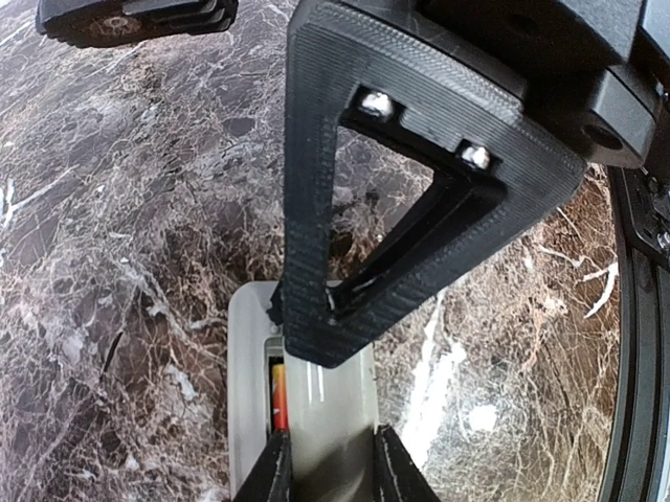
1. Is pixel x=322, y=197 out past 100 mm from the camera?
no
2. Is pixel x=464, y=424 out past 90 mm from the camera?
yes
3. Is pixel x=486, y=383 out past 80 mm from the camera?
yes
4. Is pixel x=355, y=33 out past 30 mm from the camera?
yes
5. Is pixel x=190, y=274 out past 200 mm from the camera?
no
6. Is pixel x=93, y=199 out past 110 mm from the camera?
yes
